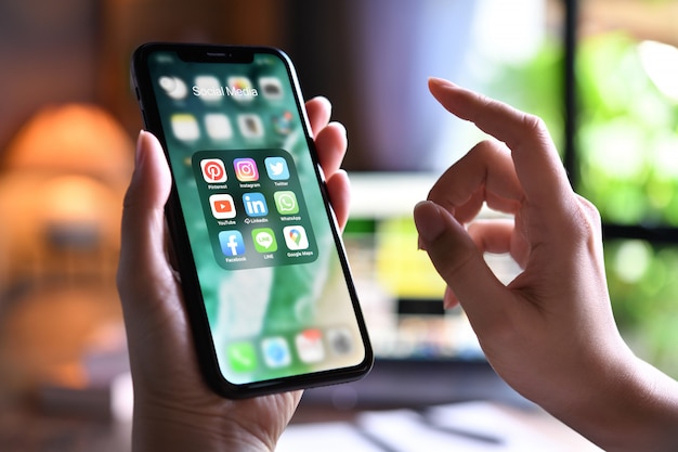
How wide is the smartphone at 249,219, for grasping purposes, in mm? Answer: 62mm.
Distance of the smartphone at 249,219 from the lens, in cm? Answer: 51.3cm.
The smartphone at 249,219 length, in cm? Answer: 13.9cm.
